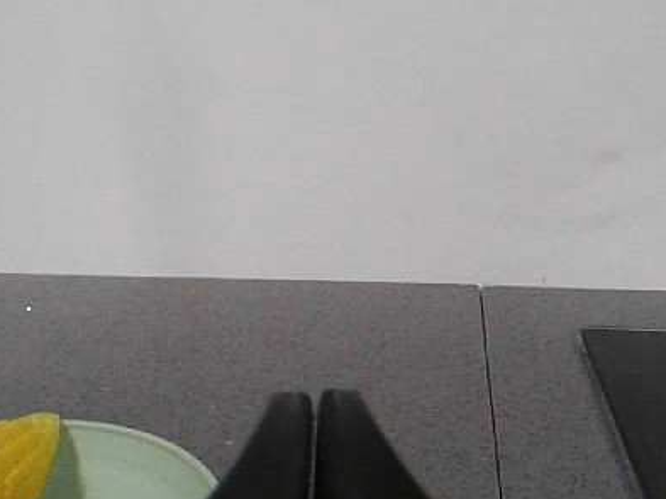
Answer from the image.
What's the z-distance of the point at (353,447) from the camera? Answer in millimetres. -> 98 millimetres
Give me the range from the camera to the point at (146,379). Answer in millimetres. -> 505 millimetres
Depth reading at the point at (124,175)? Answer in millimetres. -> 682 millimetres
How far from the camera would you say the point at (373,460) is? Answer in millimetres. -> 95 millimetres
